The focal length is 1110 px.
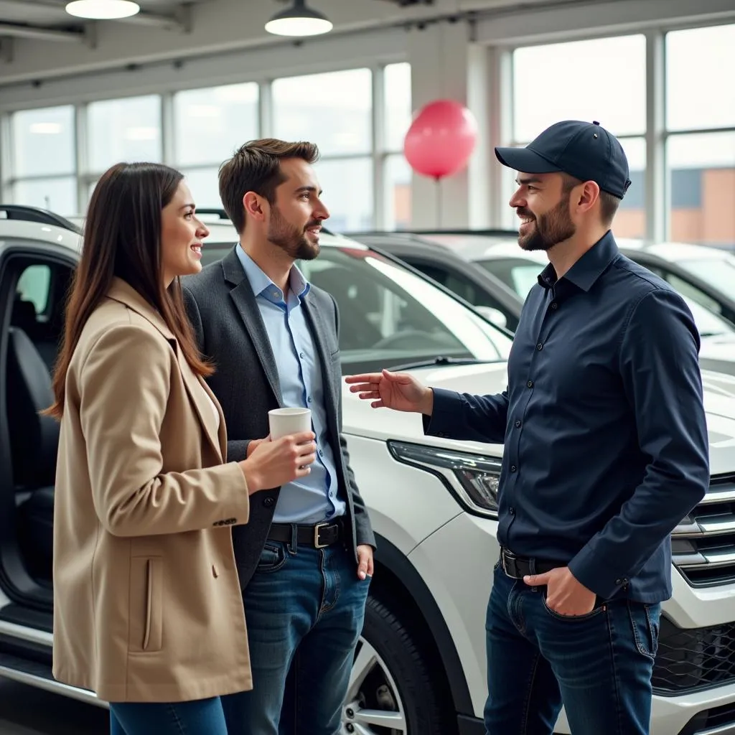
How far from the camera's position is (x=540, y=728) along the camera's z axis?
217 cm

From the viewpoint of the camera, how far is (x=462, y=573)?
2.46 metres

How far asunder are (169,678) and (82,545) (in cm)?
25

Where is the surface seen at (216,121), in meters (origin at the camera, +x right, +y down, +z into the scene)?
(-1.93, -3.14, 14.17)

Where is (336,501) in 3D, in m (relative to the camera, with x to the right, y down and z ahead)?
(-0.06, 0.26, 2.19)

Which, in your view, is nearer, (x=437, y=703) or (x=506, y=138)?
(x=437, y=703)

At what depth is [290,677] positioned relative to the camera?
7.47 feet

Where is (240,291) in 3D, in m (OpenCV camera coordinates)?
(-0.25, -0.15, 2.16)

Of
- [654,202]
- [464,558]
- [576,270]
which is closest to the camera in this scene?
[576,270]

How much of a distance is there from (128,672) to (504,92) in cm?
1045

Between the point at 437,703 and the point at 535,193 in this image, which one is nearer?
the point at 535,193

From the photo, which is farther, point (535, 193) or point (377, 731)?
point (377, 731)

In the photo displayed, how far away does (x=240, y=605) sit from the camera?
1.84 m

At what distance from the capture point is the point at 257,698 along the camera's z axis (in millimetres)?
2062

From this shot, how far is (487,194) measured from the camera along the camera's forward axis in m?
11.5

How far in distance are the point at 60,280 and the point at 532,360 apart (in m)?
2.69

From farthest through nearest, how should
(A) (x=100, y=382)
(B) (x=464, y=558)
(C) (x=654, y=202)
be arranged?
1. (C) (x=654, y=202)
2. (B) (x=464, y=558)
3. (A) (x=100, y=382)

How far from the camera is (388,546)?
2582 millimetres

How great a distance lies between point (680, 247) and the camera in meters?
6.36

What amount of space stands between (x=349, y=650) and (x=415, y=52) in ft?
32.4

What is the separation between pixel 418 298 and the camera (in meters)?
3.77

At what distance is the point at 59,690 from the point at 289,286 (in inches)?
54.4

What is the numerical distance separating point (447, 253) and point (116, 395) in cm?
352
